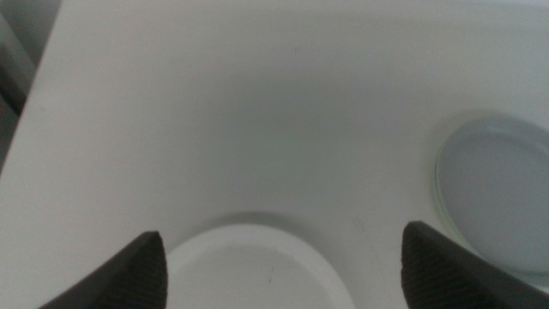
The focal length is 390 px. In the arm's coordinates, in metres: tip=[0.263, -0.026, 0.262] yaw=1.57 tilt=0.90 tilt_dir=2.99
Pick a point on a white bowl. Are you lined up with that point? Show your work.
White bowl: pixel (256, 275)
Going straight down, the gripper lands: below the image
Gap right in the image: about 0.020 m
Gap up in the image: about 0.048 m
Image right, in the arm's axes = (cos(yaw), sin(yaw)) = (cos(1.57), sin(1.57)) = (0.001, 1.000)
Image up, in the arm's axes = (-sin(yaw), cos(yaw)) = (-1.000, 0.001)
Move = gap right * image right + gap up * image up = 0.020 * (0.001, 1.000) + 0.048 * (-1.000, 0.001) = (-0.048, 0.020) m
Target = tip + move = (0.263, -0.026) + (-0.048, 0.020) = (0.215, -0.006) m
Length of the move = sqrt((-0.048)^2 + 0.020^2) = 0.052 m
Lined up (within 0.02 m)? 0.052 >= 0.02, so no
